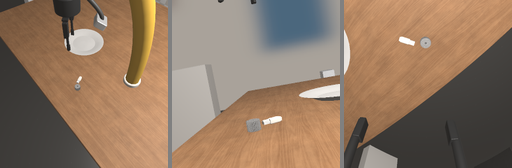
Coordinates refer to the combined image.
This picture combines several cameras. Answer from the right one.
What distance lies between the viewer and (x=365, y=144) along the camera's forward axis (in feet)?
5.421

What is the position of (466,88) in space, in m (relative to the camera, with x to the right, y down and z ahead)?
(0.379, 0.044, 1.242)

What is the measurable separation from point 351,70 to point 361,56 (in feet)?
0.216

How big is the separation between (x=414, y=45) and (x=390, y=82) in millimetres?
146

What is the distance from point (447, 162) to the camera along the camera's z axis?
81.21 inches

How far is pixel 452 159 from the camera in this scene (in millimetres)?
2011

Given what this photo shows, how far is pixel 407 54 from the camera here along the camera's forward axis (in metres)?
0.371

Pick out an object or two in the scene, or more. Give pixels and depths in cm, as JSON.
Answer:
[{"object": "gear", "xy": [425, 44], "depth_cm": 33.8}, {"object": "plug", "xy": [406, 41], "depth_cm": 33.9}]

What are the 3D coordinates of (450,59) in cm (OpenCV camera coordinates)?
(6.8, -7.4, 38.9)

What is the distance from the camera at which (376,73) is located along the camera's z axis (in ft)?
1.292

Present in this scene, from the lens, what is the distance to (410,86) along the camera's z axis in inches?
16.82

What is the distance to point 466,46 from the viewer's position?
1.219 ft

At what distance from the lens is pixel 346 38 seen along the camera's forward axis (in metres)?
0.306
